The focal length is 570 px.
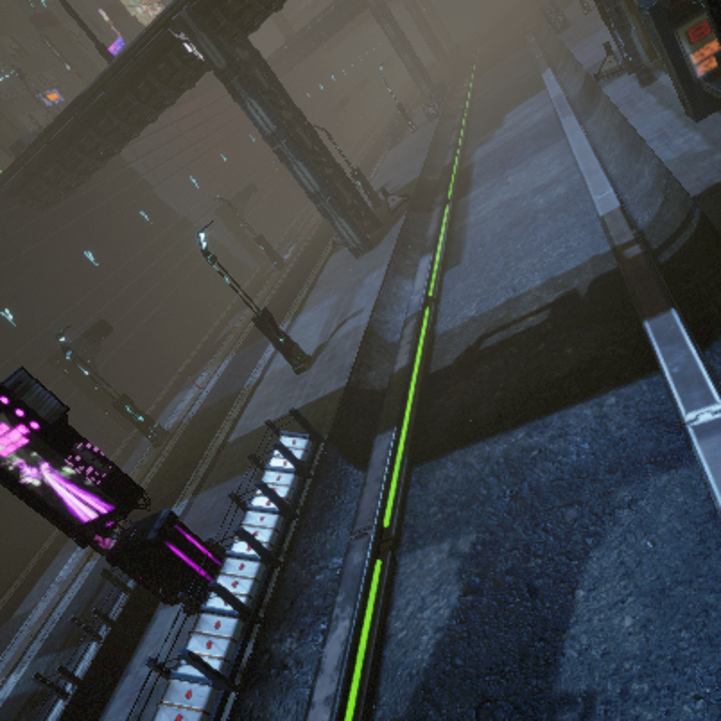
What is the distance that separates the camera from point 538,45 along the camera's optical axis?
43386 millimetres

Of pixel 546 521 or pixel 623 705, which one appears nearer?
pixel 623 705

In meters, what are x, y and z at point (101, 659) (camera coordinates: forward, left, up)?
(12.59, 5.32, -6.14)

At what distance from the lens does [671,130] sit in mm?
15930

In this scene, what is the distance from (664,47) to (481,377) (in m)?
10.0

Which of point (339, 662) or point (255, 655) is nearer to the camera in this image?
point (339, 662)

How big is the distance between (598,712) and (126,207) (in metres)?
34.1

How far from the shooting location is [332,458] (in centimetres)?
1461

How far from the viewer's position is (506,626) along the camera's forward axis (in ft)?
29.5

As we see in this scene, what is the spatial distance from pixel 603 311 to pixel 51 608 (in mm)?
17616

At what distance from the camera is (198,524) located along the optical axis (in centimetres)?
1591

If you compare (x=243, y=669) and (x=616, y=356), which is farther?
(x=616, y=356)

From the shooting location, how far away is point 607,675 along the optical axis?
297 inches

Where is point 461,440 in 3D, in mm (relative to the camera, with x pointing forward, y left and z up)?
(13205, -2367, -1798)

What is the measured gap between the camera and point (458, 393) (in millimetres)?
14753

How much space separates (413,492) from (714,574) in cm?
642

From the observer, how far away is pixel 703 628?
7186mm

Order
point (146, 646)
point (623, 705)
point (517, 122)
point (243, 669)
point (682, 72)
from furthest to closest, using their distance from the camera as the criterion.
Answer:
point (517, 122)
point (682, 72)
point (146, 646)
point (243, 669)
point (623, 705)

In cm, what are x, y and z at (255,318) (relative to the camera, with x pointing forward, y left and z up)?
(1878, 335, 142)

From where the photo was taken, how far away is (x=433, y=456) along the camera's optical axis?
1344cm

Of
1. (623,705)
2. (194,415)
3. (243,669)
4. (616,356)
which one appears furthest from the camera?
(194,415)

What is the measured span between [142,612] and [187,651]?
4640 millimetres

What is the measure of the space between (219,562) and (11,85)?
46.9 meters
